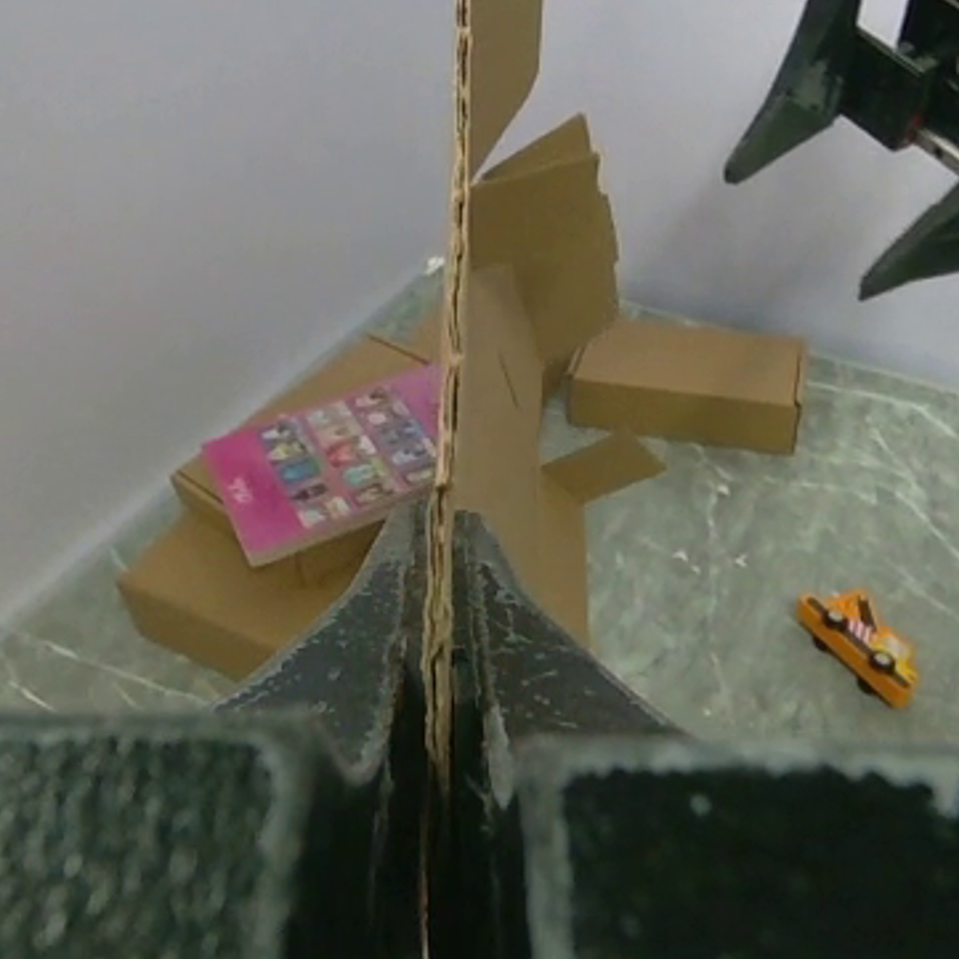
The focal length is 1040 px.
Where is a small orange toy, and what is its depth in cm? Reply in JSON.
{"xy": [843, 625], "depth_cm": 66.0}
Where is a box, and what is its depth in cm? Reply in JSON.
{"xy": [713, 386], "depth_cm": 81.2}
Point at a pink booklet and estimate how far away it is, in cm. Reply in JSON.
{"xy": [312, 474], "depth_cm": 70.0}
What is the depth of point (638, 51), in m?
0.901
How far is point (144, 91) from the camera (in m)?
0.727
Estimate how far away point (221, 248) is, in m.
0.842
